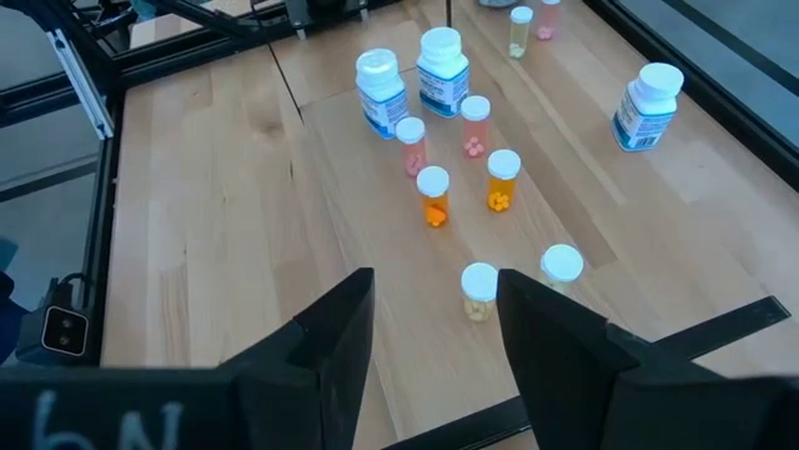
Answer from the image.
Q1. Determine whether the white cap near [562, 260] is down or up from the small orange bottle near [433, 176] in the image.
A1. down

Q2. Is the gripper located right or left of the white cap near [562, 260] in the camera view?
A2. left

Q3. The small orange bottle stays where it is. Does the white cap near [562, 260] need to be moved left or right to reach it?
A3. left

